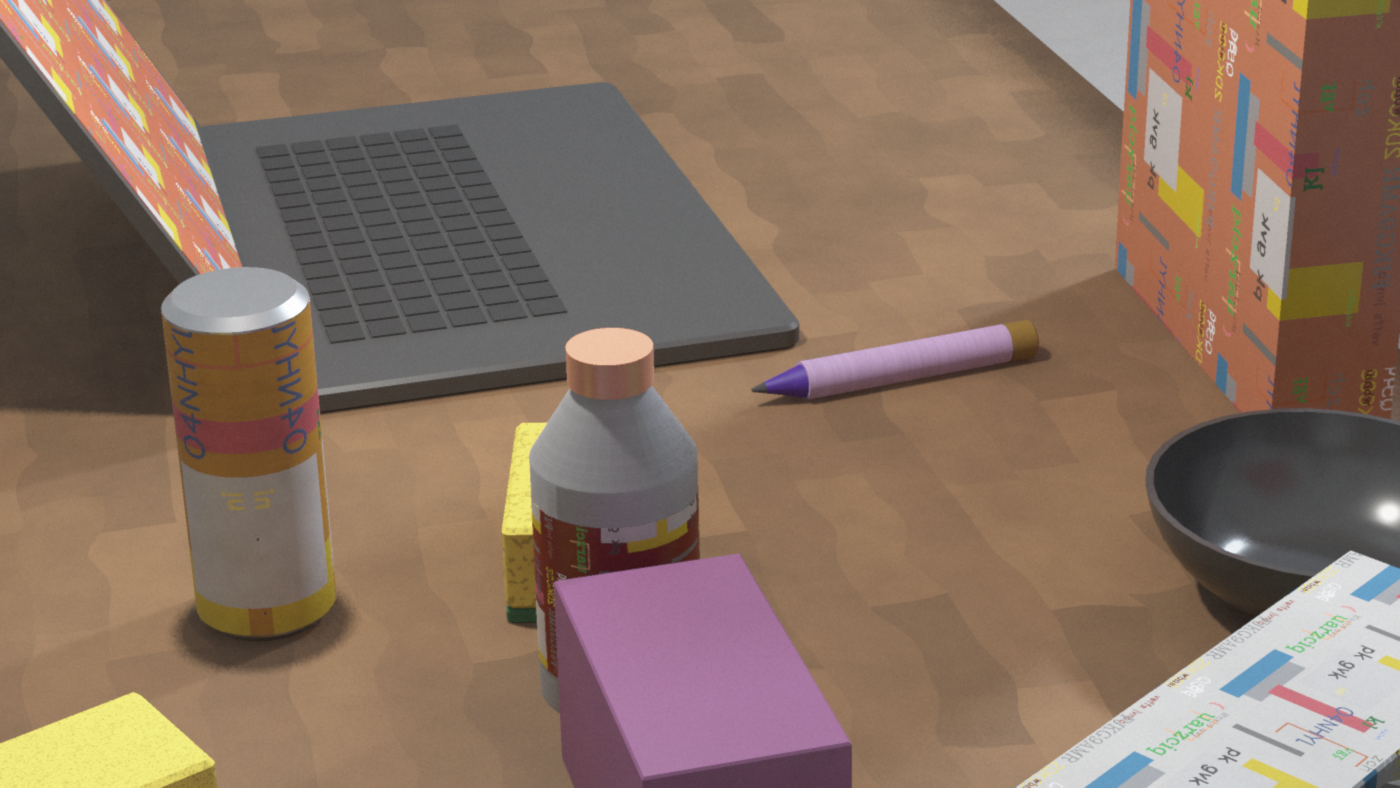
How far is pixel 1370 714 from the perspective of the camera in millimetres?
635

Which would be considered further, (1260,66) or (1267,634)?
(1260,66)

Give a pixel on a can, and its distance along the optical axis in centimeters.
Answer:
[250,451], 94.6 centimeters

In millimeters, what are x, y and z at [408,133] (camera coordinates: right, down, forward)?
(-160, -143, 1436)

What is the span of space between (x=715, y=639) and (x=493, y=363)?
1.164ft

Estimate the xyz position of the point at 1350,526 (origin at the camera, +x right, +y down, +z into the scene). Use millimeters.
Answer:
(257, 52, 1035)

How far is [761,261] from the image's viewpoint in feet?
4.271

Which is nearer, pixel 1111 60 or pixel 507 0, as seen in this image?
pixel 507 0

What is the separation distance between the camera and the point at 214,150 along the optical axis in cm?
142.0

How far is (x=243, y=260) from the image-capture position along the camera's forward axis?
4.189 feet

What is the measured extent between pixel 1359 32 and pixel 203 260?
0.501 meters

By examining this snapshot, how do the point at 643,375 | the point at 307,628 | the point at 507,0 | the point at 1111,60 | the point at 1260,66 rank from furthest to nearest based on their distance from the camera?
the point at 1111,60
the point at 507,0
the point at 1260,66
the point at 307,628
the point at 643,375

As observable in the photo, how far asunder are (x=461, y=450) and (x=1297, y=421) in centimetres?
35.0

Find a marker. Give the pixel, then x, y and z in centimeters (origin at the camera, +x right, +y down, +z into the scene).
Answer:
(905,361), at (9.2, -1.4, 116.6)

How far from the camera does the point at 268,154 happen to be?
4.628 feet

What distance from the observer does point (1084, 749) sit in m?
0.624

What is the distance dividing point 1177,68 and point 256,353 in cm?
46.4

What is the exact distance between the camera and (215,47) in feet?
5.299

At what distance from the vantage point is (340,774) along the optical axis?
90.5 centimetres
